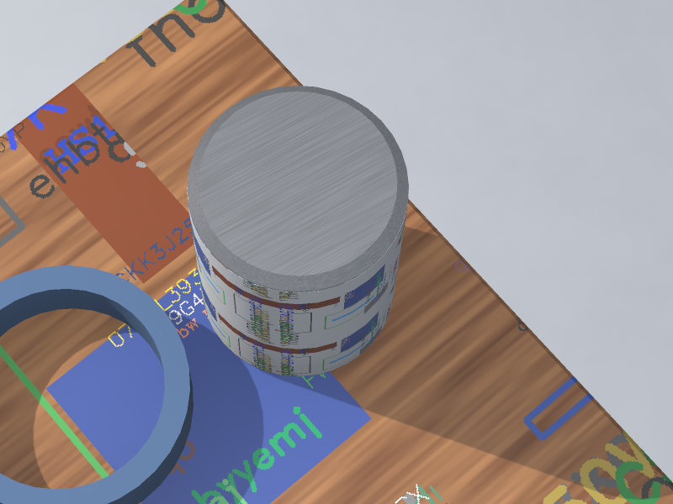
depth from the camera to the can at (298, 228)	0.61 meters
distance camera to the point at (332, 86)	1.74 meters
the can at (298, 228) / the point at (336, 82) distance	1.14 meters
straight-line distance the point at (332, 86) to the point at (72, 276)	1.06 meters
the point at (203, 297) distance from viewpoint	0.70 meters
